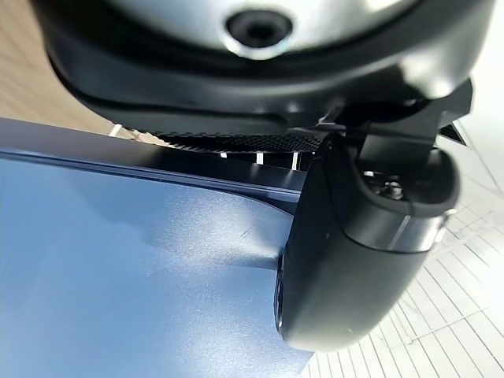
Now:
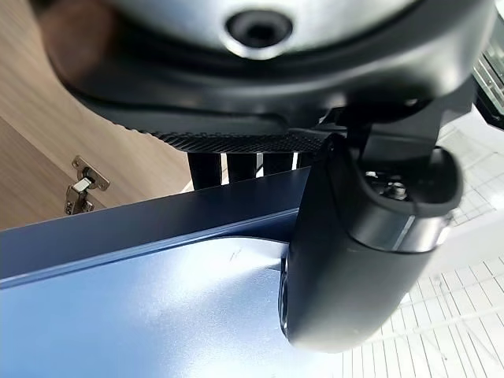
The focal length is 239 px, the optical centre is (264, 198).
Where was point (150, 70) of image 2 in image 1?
on the gripper
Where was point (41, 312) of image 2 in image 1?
out of view
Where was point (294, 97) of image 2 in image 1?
on the gripper
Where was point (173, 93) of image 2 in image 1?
on the gripper
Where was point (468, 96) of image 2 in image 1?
on the gripper
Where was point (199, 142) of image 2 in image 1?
on the gripper
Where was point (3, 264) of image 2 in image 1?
out of view
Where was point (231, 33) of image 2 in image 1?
on the gripper
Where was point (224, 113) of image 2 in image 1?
on the gripper
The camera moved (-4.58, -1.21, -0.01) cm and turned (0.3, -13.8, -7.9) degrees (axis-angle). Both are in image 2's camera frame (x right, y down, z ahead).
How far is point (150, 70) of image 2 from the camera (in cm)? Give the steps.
In image 1: it moves with the camera, so can't triangulate
Estimated depth ≈ 5.0 cm
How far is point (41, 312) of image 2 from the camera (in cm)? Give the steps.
In image 1: out of view, so can't triangulate
Estimated depth ≈ 9.7 cm
